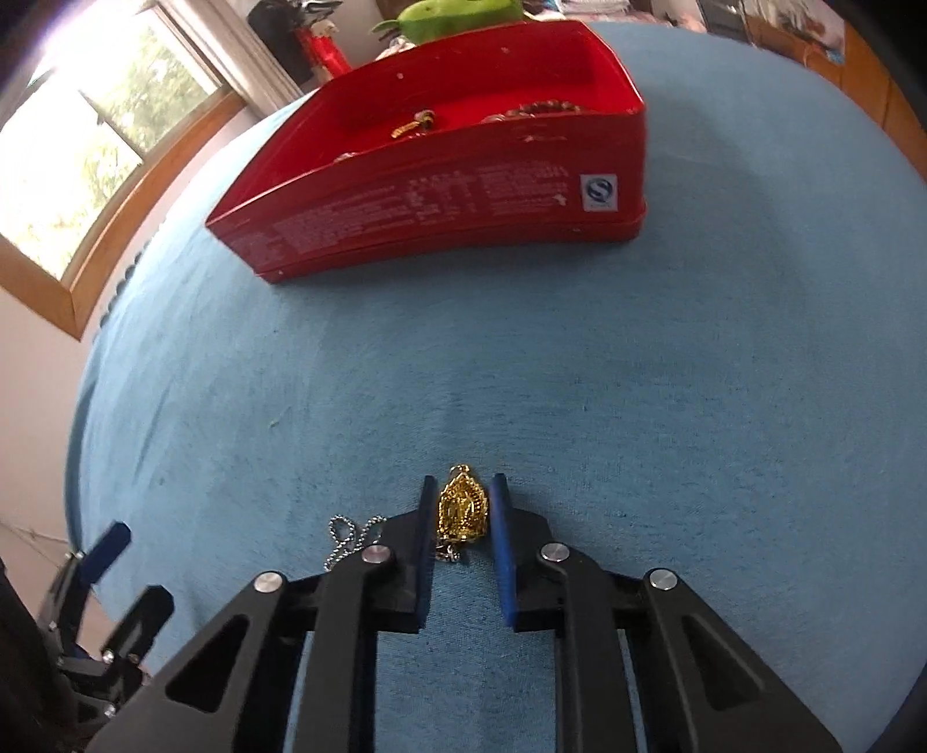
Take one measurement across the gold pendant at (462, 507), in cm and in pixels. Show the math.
True span ≈ 3.0 cm
Edges: (461, 545), (464, 464)
Apparent span = sqrt((464 - 461)^2 + (545 - 464)^2) = 81 px
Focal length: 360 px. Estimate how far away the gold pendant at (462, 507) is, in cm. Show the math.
Depth = focal length * true span / apparent span = 360 * 3.0 / 81 = 13.3 cm
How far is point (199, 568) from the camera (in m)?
0.159
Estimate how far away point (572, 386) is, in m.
0.132
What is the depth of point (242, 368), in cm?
19.7
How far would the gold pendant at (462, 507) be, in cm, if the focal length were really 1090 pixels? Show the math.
Depth = focal length * true span / apparent span = 1090 * 3.0 / 81 = 40.4 cm
